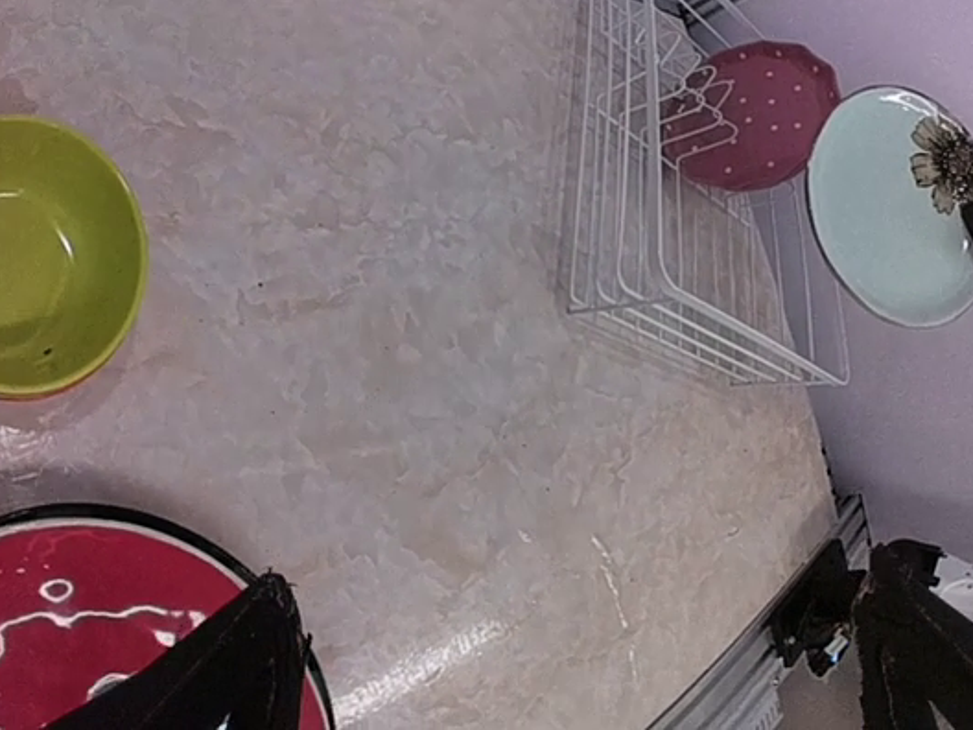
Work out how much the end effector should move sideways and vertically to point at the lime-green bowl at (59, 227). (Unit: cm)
You point straight at the lime-green bowl after moving 23.0 cm to the left and 1.0 cm up.
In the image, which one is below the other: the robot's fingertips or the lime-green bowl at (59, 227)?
The robot's fingertips appear below the lime-green bowl at (59, 227) in the image.
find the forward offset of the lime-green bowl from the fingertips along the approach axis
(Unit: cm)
The lime-green bowl lies ahead of the gripper tips, along the gripper axis, by 15.9 cm.
